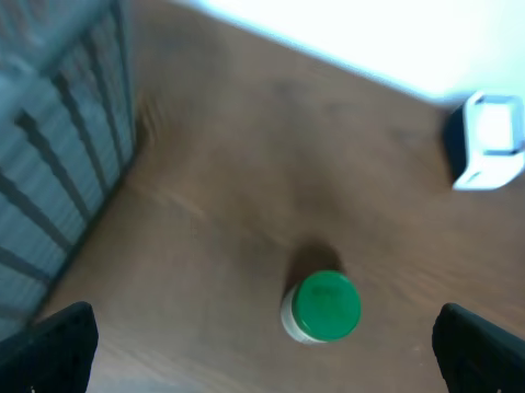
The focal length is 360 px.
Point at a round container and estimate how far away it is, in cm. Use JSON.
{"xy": [321, 310], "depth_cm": 34.8}
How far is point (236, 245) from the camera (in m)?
0.448
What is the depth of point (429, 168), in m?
0.546
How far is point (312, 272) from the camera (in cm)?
44.9
